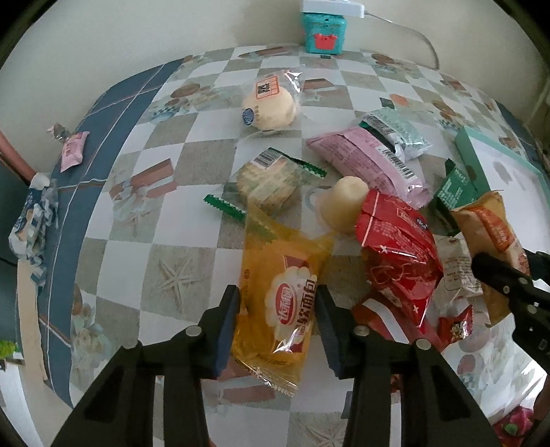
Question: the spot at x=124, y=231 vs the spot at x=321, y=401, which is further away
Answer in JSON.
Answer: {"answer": "spot at x=124, y=231"}

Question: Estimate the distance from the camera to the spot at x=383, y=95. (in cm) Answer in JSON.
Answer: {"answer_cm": 24.9}

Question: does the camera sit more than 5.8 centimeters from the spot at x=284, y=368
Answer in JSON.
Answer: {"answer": true}

